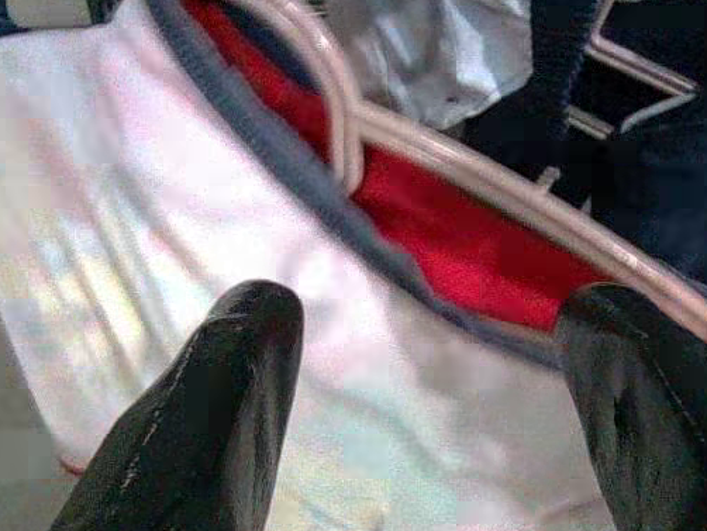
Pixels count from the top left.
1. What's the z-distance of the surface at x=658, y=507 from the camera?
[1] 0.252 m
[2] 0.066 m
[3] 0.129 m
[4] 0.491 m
[2] 0.066 m
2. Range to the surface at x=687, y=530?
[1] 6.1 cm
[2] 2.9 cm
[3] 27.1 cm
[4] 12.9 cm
[1] 6.1 cm
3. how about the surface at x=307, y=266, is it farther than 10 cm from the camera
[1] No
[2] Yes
[2] Yes
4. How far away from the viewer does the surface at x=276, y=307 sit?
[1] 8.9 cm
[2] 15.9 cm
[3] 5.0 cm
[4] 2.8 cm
[1] 8.9 cm
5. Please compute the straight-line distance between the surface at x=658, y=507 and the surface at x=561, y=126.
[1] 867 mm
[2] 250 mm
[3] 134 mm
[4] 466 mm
[2] 250 mm
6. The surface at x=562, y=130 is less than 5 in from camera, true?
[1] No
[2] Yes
[1] No
